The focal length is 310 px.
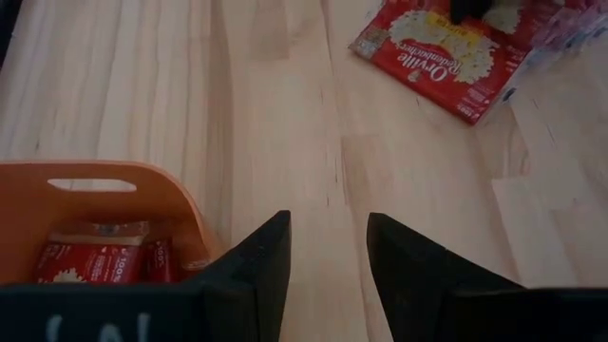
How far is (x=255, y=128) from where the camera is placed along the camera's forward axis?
316 millimetres

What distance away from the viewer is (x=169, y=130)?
317 mm

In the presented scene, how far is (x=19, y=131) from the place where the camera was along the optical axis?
1.046 feet

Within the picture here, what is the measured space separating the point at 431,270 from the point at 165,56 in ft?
1.24

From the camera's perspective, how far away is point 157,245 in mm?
238

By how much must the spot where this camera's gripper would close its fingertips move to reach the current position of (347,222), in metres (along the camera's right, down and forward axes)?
(0.027, 0.025, 0.171)

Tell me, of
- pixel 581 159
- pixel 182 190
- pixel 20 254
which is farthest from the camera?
pixel 581 159

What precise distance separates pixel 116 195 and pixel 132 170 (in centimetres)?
5.8

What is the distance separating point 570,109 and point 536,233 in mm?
146

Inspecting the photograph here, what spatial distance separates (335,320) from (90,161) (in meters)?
0.21

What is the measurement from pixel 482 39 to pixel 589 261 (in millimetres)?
236

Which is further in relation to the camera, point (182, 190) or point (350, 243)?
point (350, 243)

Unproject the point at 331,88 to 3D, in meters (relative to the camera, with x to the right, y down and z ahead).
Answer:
(0.027, -0.092, 0.333)

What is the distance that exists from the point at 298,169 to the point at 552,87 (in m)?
0.29

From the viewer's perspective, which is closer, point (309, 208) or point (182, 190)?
point (182, 190)

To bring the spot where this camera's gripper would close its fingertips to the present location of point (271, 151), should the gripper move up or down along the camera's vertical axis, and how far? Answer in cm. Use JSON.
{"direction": "up", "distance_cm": 4.2}

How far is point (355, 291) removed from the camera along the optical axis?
0.853 ft

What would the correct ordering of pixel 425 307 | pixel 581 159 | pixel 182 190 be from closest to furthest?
pixel 425 307
pixel 182 190
pixel 581 159

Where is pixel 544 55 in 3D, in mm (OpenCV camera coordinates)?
(269, -134, 343)

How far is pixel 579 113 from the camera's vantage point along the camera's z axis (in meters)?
0.32

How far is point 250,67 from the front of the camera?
0.34 metres

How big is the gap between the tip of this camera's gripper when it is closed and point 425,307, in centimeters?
4.7

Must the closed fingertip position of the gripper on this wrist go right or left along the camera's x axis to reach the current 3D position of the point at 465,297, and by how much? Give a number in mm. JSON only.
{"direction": "right", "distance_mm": 18}

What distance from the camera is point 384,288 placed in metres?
0.09

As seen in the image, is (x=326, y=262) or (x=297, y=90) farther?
(x=297, y=90)

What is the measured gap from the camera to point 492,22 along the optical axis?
1.088ft

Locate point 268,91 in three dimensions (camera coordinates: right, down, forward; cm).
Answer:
(-4.1, -8.9, 33.2)
